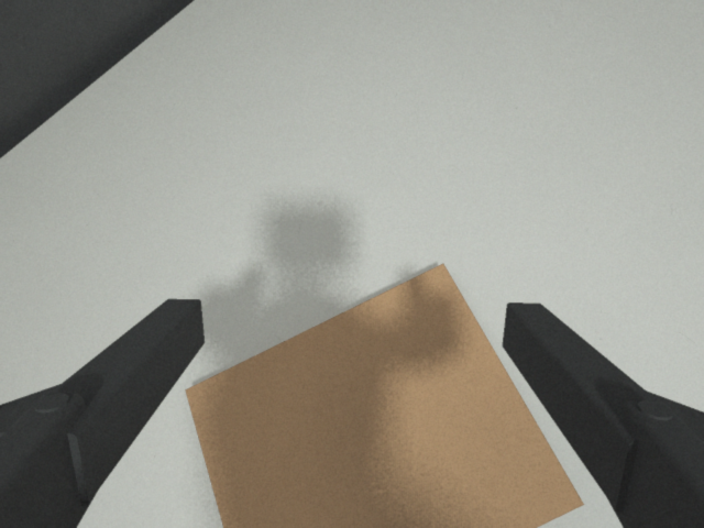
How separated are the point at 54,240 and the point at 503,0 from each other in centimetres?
50.6

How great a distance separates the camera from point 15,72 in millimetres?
472

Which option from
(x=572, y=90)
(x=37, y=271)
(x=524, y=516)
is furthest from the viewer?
(x=37, y=271)

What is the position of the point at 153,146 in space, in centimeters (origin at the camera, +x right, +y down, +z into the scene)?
(-20.5, -12.1, 46.4)

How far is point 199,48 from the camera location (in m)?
0.50

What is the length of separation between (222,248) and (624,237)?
0.33m

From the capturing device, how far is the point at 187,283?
0.40m

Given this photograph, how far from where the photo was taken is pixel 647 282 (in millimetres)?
333

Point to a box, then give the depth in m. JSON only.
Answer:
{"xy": [380, 425], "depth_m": 0.303}

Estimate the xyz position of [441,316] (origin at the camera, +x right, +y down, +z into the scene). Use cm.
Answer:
(6.4, 3.7, 32.1)

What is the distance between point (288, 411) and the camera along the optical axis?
0.32m

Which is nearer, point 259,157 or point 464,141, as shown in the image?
point 464,141

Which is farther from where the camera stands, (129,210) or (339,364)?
(129,210)

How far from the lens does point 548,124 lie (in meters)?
0.39

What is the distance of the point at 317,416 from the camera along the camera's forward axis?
31.2cm

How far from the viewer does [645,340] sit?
1.050 feet

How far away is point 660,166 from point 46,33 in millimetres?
599

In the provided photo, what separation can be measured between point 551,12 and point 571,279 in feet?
0.89
